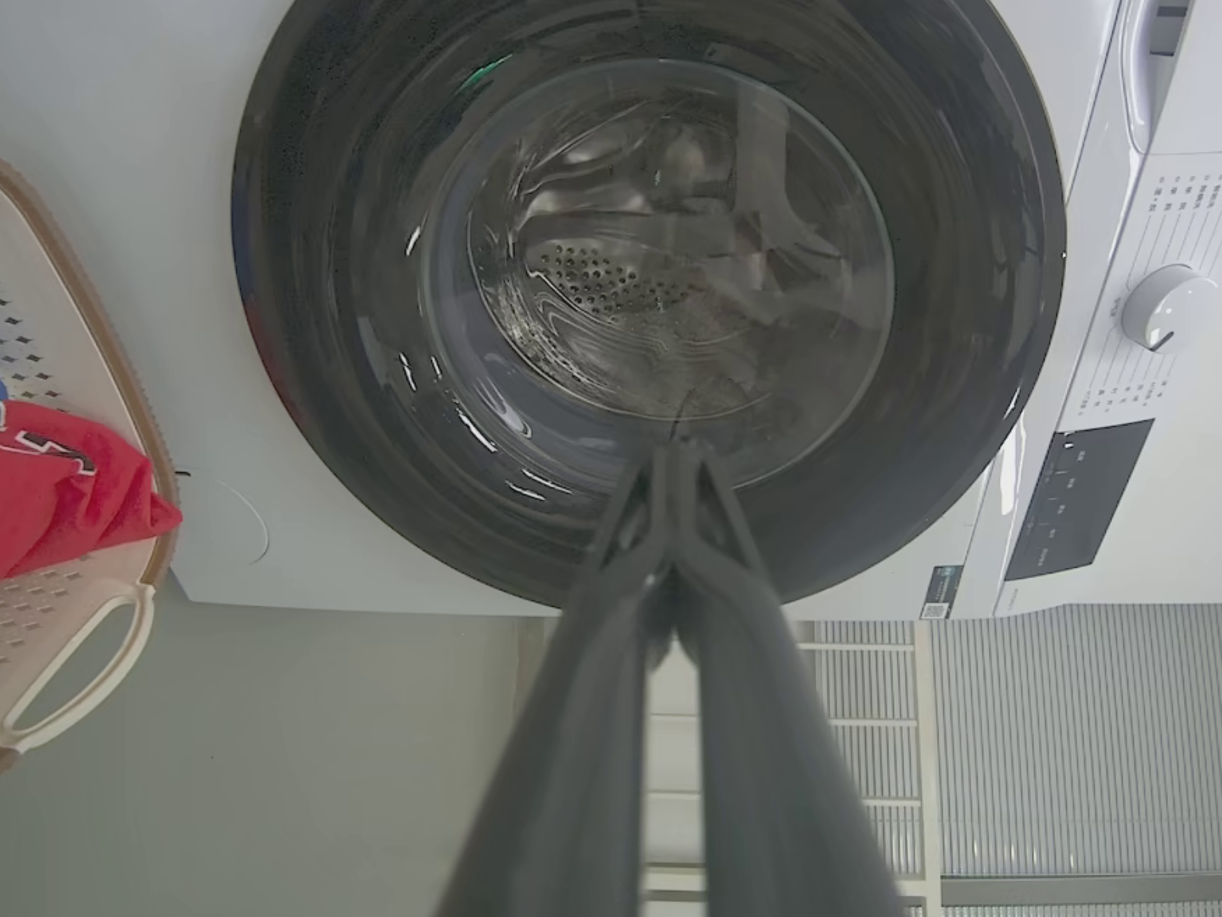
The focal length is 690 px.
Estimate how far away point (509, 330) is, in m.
0.510
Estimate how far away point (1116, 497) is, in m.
0.550
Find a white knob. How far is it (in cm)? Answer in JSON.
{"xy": [1164, 309], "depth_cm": 43.5}
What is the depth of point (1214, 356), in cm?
49.6
